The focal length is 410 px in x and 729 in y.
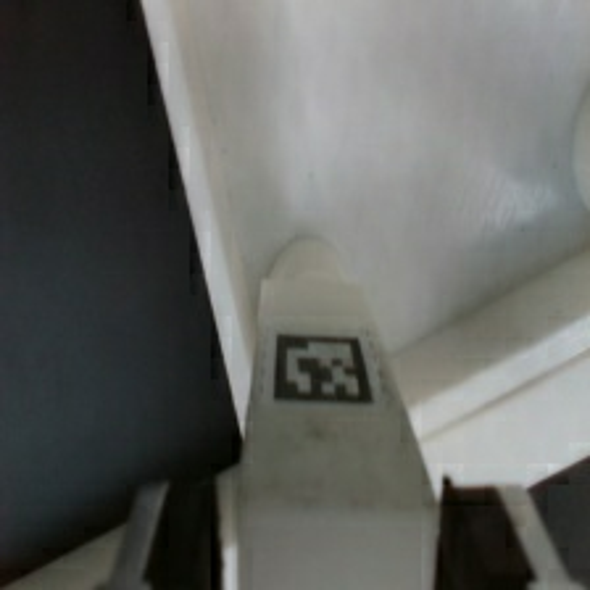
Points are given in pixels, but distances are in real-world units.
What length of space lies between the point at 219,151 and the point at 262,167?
0.015 metres

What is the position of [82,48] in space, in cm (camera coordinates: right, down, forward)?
(-7.1, -4.4, 13.7)

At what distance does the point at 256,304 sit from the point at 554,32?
0.114 metres

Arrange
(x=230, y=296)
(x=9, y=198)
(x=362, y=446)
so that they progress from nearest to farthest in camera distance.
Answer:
(x=362, y=446) → (x=230, y=296) → (x=9, y=198)

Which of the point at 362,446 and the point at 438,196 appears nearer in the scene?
the point at 362,446

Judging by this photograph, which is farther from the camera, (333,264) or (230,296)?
(333,264)

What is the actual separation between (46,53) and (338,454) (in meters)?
0.125

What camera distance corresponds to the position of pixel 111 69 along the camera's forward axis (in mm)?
138

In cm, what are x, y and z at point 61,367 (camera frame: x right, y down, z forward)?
(-8.8, 1.6, 15.5)

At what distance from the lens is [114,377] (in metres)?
0.156

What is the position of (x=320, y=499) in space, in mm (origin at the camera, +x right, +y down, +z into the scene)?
(3, 19, 66)

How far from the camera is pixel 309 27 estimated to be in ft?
0.447

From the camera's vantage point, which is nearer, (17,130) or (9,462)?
(17,130)

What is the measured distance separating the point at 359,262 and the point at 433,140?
3.4 centimetres

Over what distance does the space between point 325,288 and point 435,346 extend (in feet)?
0.173

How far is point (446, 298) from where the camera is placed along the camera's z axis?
15.4cm

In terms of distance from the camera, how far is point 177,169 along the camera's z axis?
0.473ft

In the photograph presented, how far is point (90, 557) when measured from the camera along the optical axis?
160 millimetres

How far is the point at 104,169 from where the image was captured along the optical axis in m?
0.143

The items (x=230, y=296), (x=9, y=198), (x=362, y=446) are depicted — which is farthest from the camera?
(x=9, y=198)

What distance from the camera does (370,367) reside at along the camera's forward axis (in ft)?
0.308

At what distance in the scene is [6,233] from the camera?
0.146 m
